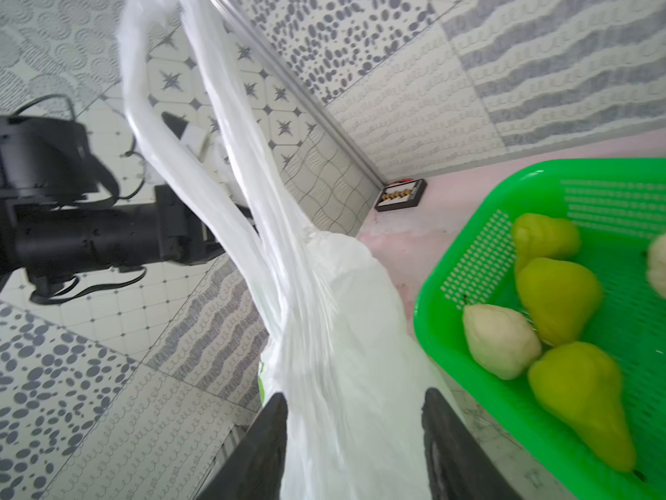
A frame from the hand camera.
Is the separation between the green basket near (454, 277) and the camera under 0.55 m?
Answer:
yes
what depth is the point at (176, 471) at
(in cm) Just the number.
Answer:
65.2
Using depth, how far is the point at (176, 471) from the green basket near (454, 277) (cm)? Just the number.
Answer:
71.4
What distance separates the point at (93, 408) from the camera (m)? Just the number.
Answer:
0.576
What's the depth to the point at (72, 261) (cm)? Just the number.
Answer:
25.7
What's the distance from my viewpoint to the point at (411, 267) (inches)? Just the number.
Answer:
21.6
